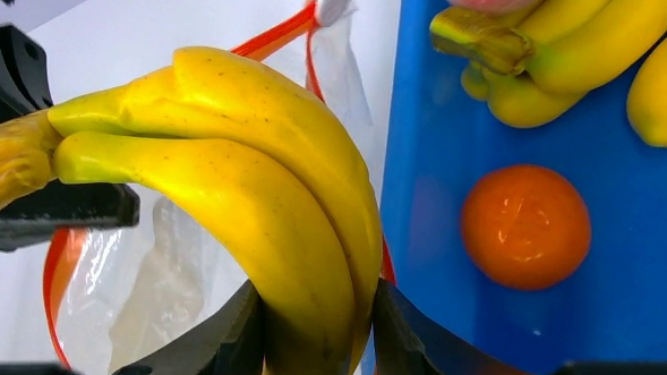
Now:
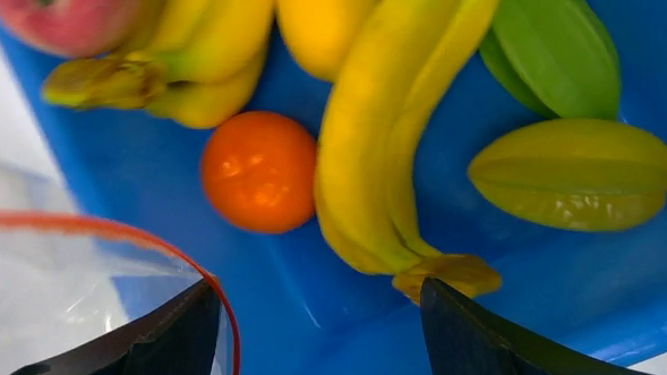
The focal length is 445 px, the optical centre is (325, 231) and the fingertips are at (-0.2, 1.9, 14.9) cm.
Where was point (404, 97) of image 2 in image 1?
out of view
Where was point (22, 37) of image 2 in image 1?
out of view
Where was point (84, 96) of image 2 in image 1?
[472, 39]
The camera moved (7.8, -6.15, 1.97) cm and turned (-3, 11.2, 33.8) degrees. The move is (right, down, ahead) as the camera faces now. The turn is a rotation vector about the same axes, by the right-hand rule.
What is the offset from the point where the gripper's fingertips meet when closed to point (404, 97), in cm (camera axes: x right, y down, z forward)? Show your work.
In image 1: out of view, so can't triangulate
Depth ≈ 23.2 cm
Right of the camera = (x − centre x) × depth / focal length = (404 − 325) × 23.2 / 445 = 4.1 cm
Down from the camera = (y − centre y) × depth / focal length = (97 − 231) × 23.2 / 445 = -7.0 cm
From the fingertips = (right, down, depth) − fingertips = (4.1, -7.0, 23.2) − (-0.2, 1.9, 14.9) = (4.3, -8.9, 8.3) cm
If I closed now, would that point be between the fingertips? no
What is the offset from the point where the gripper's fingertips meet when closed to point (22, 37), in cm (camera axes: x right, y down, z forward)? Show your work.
In image 1: out of view, so can't triangulate
Depth ≈ 22.9 cm
Right of the camera ≈ -15.8 cm
Down from the camera ≈ -10.1 cm
From the fingertips = (right, down, depth) − fingertips = (-15.8, -10.1, 22.9) − (-0.2, 1.9, 14.9) = (-15.6, -12.0, 8.0) cm
If I closed now, would that point be between the fingertips? no
